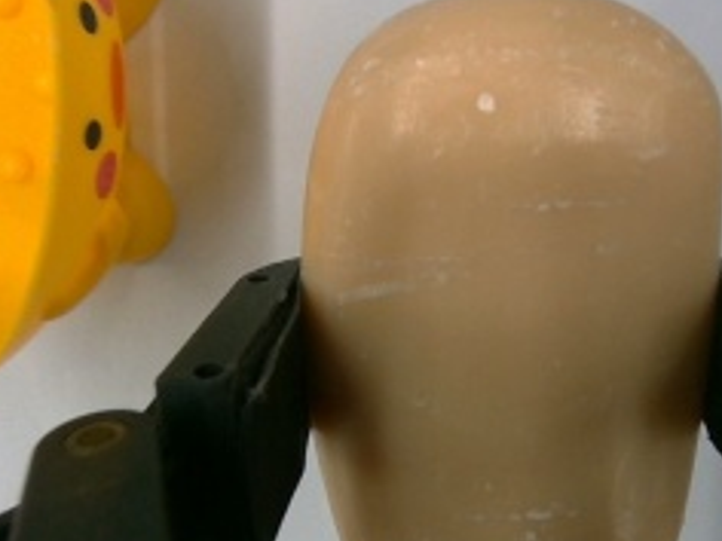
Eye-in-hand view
(1) Depth estimate for the spot at (643, 511), please.
Solution: 85 mm, roughly.
(2) Guess how far the block @ (515, 304) is from the lens.
Solution: The block @ (515, 304) sits about 76 mm away.
(3) What's the distance from my viewpoint to the spot at (503, 221)?
Solution: Somewhere near 74 mm.
(4) Is the spot at (527, 163) more than 100 mm from where the picture was taken?
Solution: No
(5) distance from camera to the spot at (224, 533)?
Solution: Close to 76 mm.
(6) What's the distance from my viewpoint to the spot at (478, 59)?
Solution: Roughly 74 mm.
(7) how far is the spot at (643, 511) from the block @ (515, 304) in real life
Solution: roughly 36 mm
